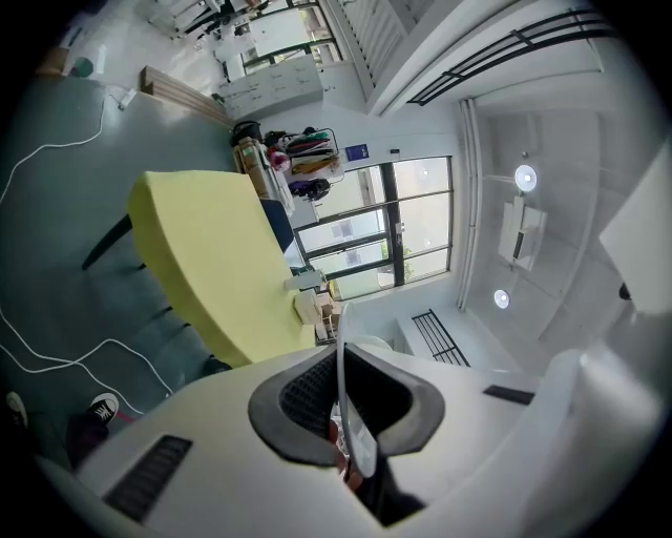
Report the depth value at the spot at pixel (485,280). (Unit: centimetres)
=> Roughly 400.1 centimetres.
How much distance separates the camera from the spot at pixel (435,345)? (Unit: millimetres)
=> 4157 millimetres, roughly.
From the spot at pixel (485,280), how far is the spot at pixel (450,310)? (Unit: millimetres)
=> Roughly 1654 millimetres in a straight line.
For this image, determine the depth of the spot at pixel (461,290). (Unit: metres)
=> 4.666 metres from the camera.
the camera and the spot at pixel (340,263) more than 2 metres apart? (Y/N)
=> Y
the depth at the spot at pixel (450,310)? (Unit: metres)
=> It's roughly 5.012 metres from the lens.
